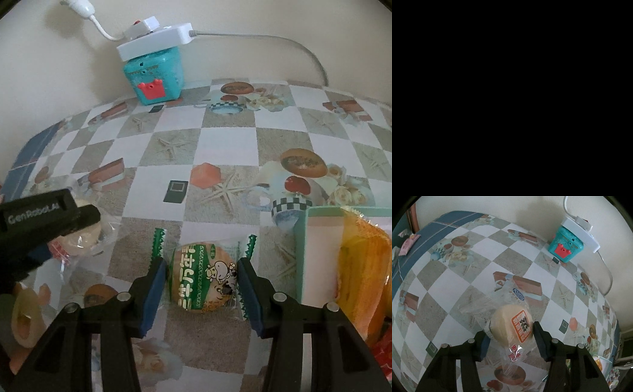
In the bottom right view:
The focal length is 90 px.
the checked tablecloth at (455,289) depth from viewpoint: 13.3 centimeters
camera depth of point (477,257): 16.2 centimeters
Euclidean point (485,239)–the checked tablecloth at (455,289): 14.2 centimeters
3D dist point (475,226) to point (464,270): 17.6 centimeters
point (485,239) range from camera: 18.5 centimeters
Euclidean distance point (540,359) to point (588,272): 34.0 centimeters
